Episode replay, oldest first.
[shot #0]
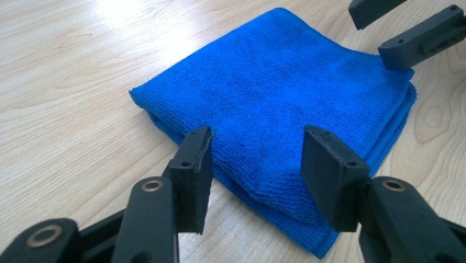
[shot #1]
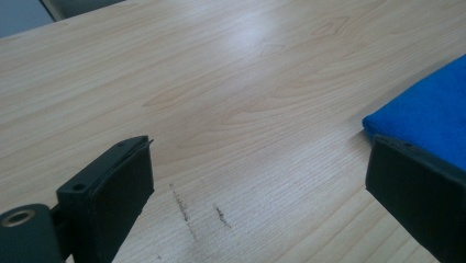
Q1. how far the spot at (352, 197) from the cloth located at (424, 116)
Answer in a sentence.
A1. A straight line from the spot at (352, 197) to the cloth located at (424, 116) would be 8 cm long.

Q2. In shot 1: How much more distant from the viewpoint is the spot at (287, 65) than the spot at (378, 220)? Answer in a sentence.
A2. The camera's distance to the spot at (287, 65) is greater than its distance to the spot at (378, 220) by 8 cm.

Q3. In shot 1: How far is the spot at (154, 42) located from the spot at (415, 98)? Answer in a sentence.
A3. The vector from the spot at (154, 42) to the spot at (415, 98) has a length of 25 cm.

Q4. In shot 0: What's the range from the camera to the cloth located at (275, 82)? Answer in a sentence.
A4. The estimated depth of the cloth located at (275, 82) from the camera is 17 cm.

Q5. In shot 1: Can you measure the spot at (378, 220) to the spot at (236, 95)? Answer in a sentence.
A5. The actual distance between the spot at (378, 220) and the spot at (236, 95) is close to 14 cm.

